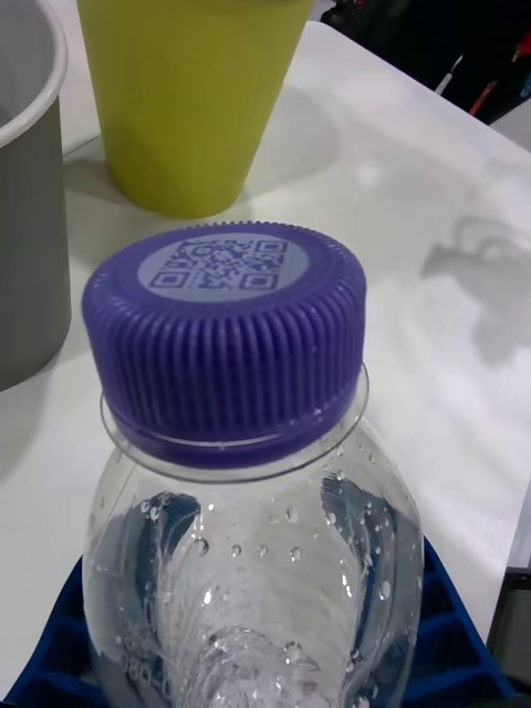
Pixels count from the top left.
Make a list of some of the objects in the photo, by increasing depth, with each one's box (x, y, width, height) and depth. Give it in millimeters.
gray cup: [0, 0, 71, 391]; 273 mm
yellow-green cup: [79, 0, 233, 218]; 341 mm

